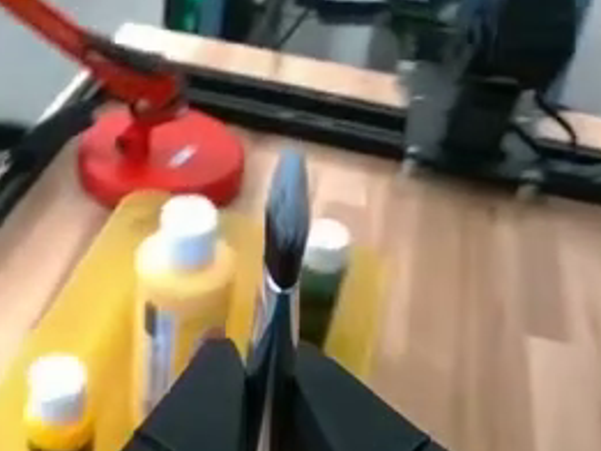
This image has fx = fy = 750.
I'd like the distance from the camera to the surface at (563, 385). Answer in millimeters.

Around 540 mm

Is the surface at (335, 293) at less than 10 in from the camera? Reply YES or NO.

NO

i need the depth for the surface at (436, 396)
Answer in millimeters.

Around 510 mm

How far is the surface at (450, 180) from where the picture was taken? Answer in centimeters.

Around 73.0 cm

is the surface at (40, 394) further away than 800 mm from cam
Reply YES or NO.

NO

